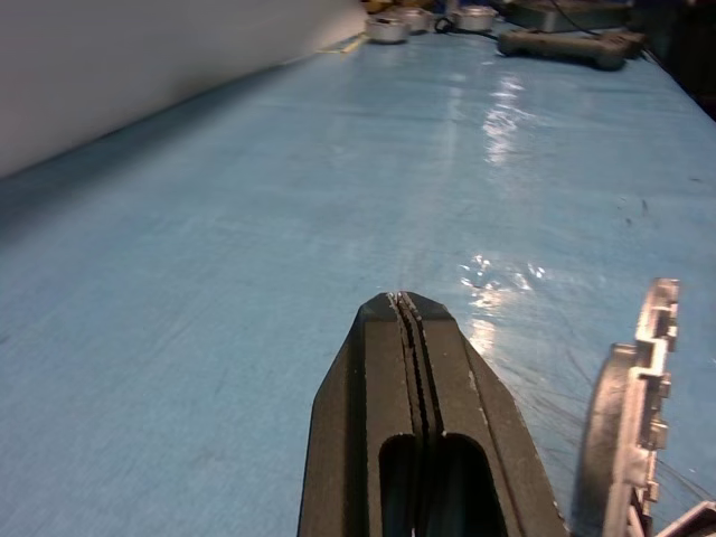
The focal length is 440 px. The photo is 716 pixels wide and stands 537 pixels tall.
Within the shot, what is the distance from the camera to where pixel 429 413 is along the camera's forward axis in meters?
0.066

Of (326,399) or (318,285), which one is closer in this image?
(326,399)

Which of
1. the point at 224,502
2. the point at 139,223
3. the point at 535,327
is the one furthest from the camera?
the point at 139,223

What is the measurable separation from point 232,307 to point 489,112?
0.401 meters

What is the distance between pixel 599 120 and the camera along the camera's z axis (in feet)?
1.623

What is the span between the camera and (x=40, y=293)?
0.278 meters

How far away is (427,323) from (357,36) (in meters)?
0.942

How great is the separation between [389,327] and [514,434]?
0.027 m

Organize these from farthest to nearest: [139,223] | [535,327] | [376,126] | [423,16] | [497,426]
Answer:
[423,16] → [376,126] → [139,223] → [535,327] → [497,426]

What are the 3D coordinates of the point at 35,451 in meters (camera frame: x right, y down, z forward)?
(-0.142, 0.079, 0.191)

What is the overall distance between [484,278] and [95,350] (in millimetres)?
229

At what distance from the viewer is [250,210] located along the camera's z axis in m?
0.356

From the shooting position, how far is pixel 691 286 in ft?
0.864

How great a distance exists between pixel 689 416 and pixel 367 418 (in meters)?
0.204

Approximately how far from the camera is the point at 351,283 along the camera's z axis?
0.917ft

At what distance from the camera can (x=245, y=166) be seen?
0.422m

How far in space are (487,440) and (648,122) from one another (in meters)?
0.554

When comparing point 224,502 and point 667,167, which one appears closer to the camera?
point 224,502

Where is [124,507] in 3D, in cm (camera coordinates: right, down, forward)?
(-9.2, 9.3, 17.2)

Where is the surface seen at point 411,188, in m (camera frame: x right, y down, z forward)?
(0.044, -0.070, 0.377)

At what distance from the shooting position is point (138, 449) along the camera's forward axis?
192mm

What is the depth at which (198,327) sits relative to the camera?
252 mm

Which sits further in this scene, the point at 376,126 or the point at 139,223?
the point at 376,126
